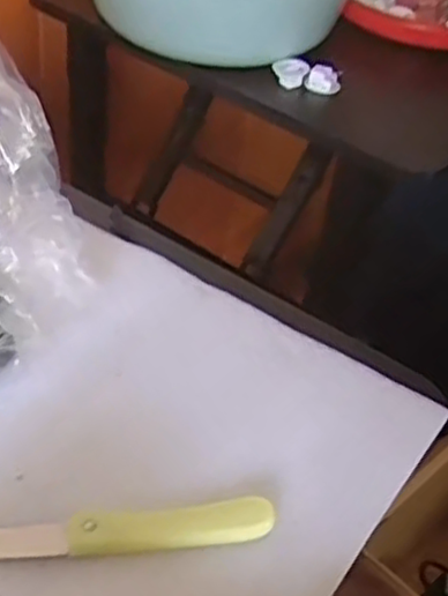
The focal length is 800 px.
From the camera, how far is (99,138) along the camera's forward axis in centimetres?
96.7

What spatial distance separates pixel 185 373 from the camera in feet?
1.452

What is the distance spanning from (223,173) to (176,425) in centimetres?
53.6

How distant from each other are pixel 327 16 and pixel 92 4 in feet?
0.732

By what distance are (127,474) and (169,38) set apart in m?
0.495

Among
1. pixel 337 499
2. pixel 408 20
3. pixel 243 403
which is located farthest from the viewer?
pixel 408 20

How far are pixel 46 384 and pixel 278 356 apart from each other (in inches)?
5.35

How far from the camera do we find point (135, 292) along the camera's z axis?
0.490 meters

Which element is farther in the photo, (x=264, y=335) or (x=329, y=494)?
(x=264, y=335)

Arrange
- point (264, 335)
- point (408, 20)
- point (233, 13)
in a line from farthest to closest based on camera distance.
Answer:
point (408, 20) → point (233, 13) → point (264, 335)

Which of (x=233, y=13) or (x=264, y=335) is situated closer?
(x=264, y=335)

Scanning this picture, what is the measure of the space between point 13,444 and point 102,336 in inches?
3.45

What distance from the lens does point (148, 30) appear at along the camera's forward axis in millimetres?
775

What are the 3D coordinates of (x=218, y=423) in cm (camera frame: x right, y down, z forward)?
(-0.3, 6.7, 42.1)

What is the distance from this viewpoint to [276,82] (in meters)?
0.756

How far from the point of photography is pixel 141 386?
43.2cm

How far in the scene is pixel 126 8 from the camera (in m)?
0.768

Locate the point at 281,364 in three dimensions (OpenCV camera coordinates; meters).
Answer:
(0.033, 0.039, 0.468)

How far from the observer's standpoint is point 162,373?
0.441 m

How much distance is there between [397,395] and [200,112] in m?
0.501

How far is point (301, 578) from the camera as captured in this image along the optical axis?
0.362 m

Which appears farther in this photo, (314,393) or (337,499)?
(314,393)

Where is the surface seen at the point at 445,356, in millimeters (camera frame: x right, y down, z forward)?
(277, 75, 1018)
